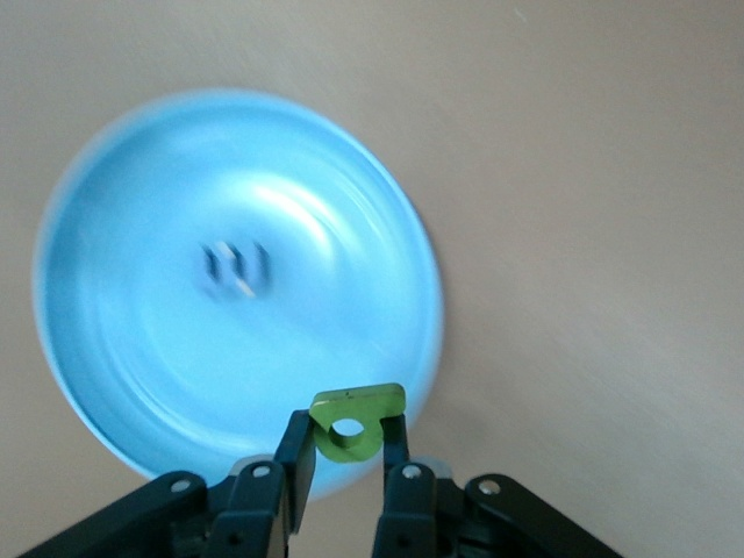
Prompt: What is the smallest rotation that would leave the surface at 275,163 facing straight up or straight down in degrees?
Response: 16

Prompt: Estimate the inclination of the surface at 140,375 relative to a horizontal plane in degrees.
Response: 17

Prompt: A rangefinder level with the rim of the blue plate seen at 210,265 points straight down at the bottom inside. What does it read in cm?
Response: 1.9

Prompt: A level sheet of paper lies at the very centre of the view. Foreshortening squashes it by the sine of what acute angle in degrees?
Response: 82

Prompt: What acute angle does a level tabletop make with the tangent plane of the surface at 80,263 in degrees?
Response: 37

